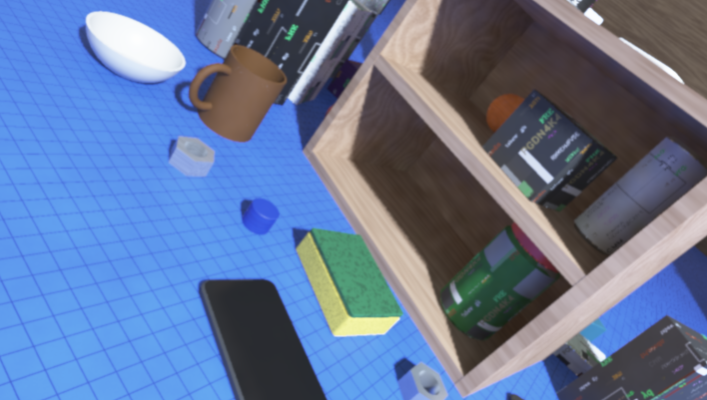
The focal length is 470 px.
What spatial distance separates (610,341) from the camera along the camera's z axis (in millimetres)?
844

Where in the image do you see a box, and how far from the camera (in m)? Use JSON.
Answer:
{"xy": [547, 153], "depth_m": 0.476}

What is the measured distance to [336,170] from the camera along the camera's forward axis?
0.66 meters

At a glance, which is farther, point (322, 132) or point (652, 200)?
point (322, 132)

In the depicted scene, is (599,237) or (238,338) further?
(599,237)

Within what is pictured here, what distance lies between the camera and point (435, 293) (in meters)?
0.56

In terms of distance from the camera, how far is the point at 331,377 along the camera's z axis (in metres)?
0.39

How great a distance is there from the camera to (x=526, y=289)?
490 millimetres

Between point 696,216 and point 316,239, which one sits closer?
point 696,216

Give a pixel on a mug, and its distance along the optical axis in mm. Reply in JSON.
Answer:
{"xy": [238, 93], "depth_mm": 545}

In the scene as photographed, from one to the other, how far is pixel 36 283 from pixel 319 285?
0.23m

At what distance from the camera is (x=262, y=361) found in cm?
35.2

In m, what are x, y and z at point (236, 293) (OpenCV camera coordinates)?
(-0.096, 0.077, 0.388)

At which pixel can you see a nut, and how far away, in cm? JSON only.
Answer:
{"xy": [417, 394], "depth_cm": 40.9}

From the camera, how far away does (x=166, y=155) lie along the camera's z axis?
48.4cm

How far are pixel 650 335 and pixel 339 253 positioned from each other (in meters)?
0.37

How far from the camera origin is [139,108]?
0.52m

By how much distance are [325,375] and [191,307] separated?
12.2 centimetres

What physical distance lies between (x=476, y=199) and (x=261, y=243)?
1.285ft

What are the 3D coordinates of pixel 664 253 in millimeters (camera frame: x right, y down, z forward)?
(306, 53, 448)
